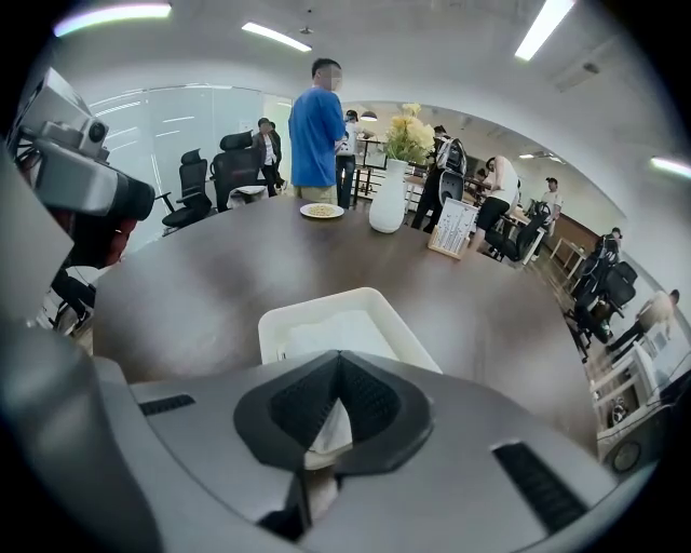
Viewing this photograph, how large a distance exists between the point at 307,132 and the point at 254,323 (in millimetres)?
1223

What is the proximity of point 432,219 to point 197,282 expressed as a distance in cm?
231.5

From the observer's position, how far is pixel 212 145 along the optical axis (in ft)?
6.497

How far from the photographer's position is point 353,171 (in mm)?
2289

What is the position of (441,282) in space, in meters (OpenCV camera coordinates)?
(0.205, 0.019, 0.311)

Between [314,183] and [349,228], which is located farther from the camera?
[314,183]

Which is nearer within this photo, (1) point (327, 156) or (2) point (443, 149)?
(1) point (327, 156)

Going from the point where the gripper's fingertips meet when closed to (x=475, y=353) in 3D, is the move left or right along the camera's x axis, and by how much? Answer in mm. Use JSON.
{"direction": "right", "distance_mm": 203}

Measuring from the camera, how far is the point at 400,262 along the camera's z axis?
35.2 cm

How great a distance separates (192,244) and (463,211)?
0.721 metres

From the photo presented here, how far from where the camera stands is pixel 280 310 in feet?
0.464

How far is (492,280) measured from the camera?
338mm

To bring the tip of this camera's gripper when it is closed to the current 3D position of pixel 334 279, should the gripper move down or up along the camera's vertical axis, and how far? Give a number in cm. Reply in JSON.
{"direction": "up", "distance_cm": 4.2}

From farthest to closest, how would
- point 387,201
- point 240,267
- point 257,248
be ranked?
point 387,201
point 257,248
point 240,267

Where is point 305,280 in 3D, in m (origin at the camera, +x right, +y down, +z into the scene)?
(-0.067, 0.012, 0.282)

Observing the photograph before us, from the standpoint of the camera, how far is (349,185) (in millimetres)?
2423

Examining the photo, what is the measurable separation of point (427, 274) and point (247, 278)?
357 millimetres

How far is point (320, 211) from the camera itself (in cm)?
53.7

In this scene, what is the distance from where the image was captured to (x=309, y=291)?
0.263 m

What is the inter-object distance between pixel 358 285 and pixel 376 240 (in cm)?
18.9

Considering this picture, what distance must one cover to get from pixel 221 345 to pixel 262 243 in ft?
0.841

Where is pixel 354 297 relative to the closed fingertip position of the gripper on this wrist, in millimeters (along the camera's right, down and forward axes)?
(19, -27, 64)

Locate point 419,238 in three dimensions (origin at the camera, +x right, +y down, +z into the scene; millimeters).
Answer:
(235, -108, 470)

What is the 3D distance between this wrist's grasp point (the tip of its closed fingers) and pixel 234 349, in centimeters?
15.0

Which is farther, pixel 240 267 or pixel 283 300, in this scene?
pixel 240 267

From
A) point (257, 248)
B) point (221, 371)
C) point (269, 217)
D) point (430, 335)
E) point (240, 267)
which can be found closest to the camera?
point (221, 371)

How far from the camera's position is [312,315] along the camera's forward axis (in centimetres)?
15.0
